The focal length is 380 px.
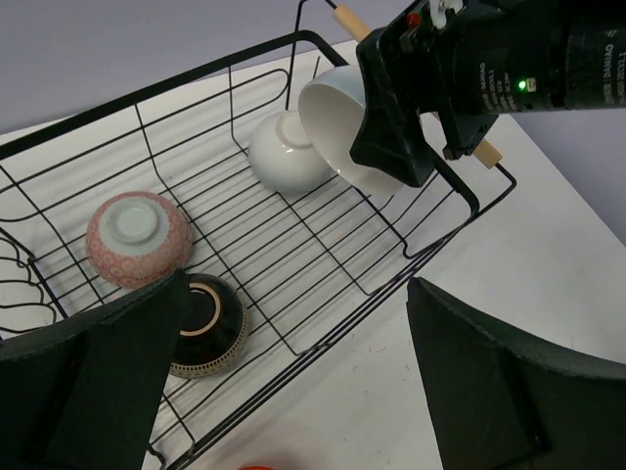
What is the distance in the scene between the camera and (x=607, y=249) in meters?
0.629

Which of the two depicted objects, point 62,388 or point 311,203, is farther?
point 311,203

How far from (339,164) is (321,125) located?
0.040 m

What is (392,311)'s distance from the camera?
1.657 feet

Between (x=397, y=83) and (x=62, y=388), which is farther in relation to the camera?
(x=397, y=83)

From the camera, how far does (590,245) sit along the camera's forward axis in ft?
2.051

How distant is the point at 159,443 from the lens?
39.1cm

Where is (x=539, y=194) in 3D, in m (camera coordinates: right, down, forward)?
(0.388, -0.073, 0.647)

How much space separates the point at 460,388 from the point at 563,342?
560 mm

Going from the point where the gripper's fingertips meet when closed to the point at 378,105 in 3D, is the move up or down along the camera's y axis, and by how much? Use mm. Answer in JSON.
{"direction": "up", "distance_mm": 100}

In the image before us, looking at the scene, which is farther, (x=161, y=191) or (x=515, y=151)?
(x=515, y=151)

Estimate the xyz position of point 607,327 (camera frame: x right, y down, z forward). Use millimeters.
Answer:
(443, 135, 566)

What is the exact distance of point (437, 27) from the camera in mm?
205

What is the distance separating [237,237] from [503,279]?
1.278ft

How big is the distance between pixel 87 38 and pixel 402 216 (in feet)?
1.520

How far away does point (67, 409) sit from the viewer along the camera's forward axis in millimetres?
78

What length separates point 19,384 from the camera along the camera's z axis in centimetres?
6.5

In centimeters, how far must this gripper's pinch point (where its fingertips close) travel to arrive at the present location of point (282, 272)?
34.7

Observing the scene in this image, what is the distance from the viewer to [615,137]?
620 millimetres

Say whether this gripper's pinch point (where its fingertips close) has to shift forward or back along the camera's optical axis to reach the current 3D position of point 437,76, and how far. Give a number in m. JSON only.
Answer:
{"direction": "forward", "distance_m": 0.063}

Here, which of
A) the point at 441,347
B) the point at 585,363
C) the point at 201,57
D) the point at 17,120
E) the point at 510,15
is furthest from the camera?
the point at 201,57

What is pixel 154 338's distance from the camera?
0.119 m

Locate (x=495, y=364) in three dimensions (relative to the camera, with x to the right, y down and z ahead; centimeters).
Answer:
(3.7, 2.6, 7.7)

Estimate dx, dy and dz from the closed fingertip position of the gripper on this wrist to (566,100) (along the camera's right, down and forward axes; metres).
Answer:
(0.131, -0.085, 0.036)

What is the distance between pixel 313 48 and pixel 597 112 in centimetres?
48.8

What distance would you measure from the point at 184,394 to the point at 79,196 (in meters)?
0.276

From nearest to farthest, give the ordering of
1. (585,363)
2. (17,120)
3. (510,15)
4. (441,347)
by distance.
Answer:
(585,363) → (441,347) → (510,15) → (17,120)
